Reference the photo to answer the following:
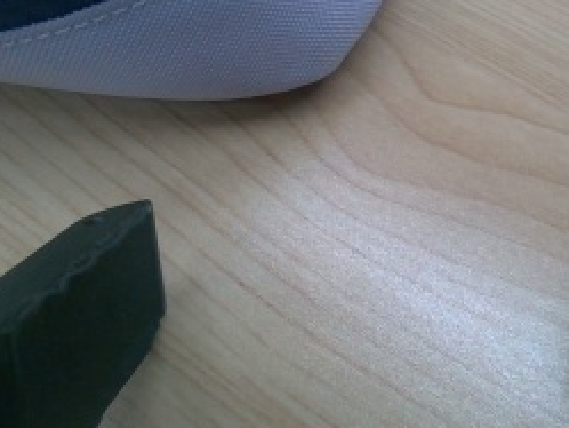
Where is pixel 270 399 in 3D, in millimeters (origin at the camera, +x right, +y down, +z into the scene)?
(-2, 33, 92)

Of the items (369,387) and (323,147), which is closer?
(369,387)

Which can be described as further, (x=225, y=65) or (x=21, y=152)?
(x=21, y=152)

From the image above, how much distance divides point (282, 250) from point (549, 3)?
95mm

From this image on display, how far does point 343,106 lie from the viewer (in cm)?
11.5

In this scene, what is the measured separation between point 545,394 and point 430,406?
0.068 feet

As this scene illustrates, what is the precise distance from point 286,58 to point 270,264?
1.64 inches

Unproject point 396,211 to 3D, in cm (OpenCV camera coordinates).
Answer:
(2.4, 0.0, 10.3)

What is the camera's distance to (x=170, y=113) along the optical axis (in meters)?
0.12

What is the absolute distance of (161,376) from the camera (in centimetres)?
9.7

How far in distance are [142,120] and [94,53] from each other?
0.03 meters

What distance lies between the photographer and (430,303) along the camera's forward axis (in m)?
0.09

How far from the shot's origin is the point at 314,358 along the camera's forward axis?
0.09 meters

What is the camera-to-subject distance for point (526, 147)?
10.4 cm

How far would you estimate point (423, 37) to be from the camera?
120 millimetres

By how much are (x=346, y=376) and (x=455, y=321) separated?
0.076ft

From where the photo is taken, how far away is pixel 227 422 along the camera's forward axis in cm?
9.2

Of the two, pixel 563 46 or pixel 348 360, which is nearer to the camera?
pixel 348 360

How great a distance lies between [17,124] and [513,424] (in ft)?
0.41

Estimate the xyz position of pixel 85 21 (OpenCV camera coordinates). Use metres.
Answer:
(-0.033, -0.032, 0.087)

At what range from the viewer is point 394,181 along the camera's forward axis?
0.11 meters
